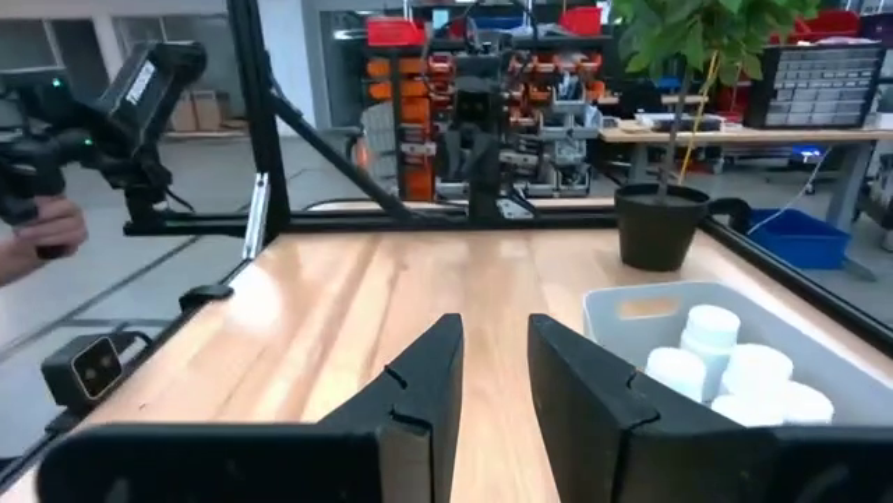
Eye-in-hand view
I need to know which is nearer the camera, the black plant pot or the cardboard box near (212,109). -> That would be the black plant pot.
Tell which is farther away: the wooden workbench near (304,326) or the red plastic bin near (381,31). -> The red plastic bin is farther.
